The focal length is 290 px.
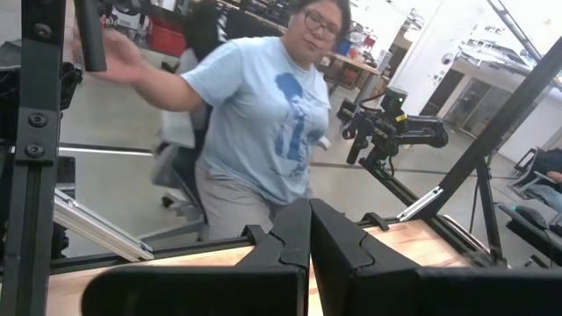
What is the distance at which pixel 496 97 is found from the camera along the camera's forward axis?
3491mm

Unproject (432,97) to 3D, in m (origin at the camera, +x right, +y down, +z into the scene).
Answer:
(1.949, -0.802, 3.675)

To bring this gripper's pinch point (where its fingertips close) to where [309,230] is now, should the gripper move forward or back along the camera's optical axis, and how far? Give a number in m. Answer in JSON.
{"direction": "back", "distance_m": 0.032}

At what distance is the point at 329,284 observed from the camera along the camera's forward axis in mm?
75

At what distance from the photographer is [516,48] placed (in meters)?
3.32

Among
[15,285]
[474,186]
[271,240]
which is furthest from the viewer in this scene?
[474,186]

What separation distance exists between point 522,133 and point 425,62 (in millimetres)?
1429

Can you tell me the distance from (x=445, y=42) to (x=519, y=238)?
3208 mm

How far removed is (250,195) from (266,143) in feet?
0.48

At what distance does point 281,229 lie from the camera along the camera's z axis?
0.254 ft

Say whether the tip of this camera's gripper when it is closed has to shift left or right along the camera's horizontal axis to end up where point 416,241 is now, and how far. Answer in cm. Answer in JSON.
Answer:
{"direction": "right", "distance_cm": 32.3}

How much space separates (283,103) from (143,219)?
3.243 feet

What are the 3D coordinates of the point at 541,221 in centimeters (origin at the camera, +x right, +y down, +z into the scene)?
(93.0, 22.3, 101.2)

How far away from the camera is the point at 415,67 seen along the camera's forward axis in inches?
142.18

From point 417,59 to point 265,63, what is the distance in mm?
3526

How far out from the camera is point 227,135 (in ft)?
2.40

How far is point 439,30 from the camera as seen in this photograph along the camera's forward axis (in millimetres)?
3444

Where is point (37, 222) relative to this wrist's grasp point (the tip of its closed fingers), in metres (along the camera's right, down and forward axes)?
(-0.172, 0.023, 0.077)

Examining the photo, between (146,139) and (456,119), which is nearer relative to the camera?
(146,139)

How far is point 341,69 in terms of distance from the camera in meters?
3.25

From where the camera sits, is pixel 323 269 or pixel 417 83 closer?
pixel 323 269

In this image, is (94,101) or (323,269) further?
(94,101)

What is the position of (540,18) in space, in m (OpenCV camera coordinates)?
(2.898, -1.581, 3.175)

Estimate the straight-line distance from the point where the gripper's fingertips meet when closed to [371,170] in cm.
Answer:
89.7

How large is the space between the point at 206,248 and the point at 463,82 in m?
4.09

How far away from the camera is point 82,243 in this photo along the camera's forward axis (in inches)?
13.36

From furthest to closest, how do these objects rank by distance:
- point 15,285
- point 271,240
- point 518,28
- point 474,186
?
point 518,28 > point 474,186 > point 15,285 > point 271,240
